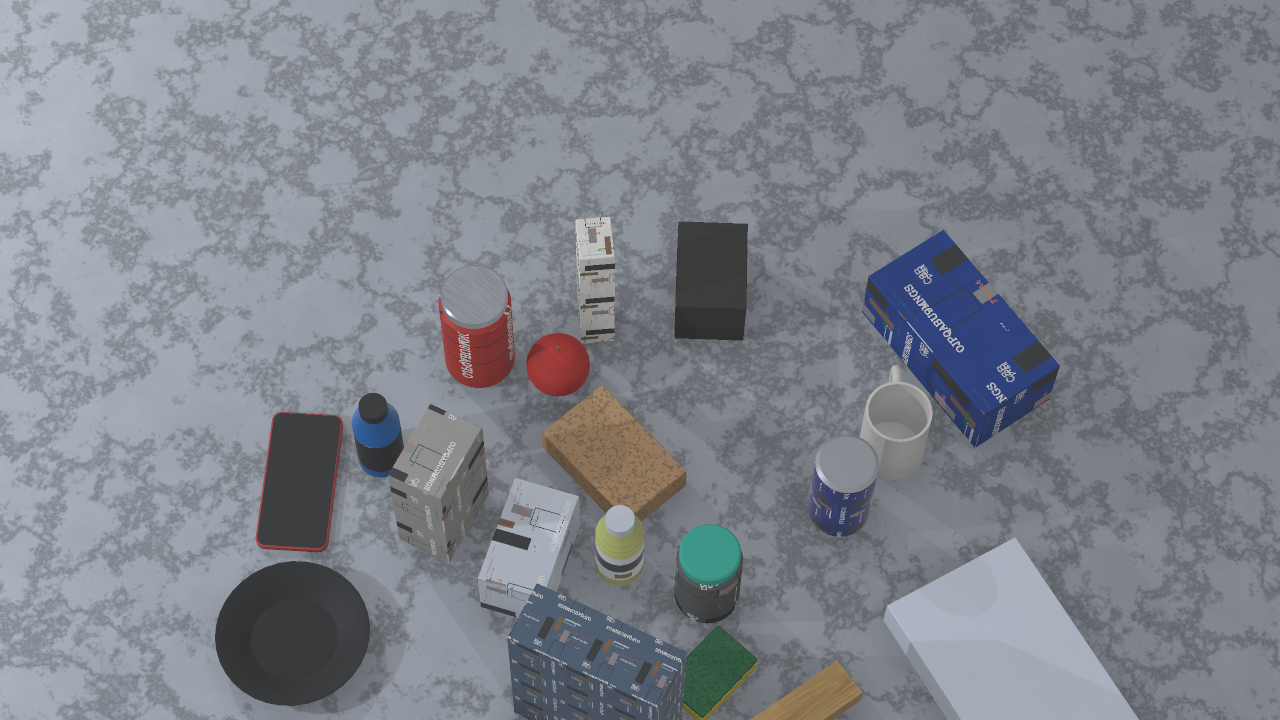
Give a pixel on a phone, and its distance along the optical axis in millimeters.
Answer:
(299, 482), 2849 millimeters

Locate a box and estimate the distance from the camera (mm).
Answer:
(595,279), 2809 mm

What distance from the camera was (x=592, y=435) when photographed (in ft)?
9.327

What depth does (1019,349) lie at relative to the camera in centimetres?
284.5

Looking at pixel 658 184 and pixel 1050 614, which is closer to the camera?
pixel 1050 614

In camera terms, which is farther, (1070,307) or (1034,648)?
(1070,307)

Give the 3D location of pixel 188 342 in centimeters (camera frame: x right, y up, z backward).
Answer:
(-49.6, 1.9, -293.3)

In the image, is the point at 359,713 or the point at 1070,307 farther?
the point at 1070,307

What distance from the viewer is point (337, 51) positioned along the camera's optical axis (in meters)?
3.109

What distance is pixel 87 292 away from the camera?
2.961 m

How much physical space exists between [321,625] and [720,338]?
540mm

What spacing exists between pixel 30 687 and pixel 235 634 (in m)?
0.216

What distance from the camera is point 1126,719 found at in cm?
270.0

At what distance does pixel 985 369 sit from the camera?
283.4 cm

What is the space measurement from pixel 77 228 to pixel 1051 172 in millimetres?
1104

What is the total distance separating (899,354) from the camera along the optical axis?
292.8cm

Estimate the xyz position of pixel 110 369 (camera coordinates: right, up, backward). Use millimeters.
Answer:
(-579, -10, -2917)

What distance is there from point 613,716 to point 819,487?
33.7cm

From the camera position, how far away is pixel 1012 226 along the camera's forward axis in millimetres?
3011
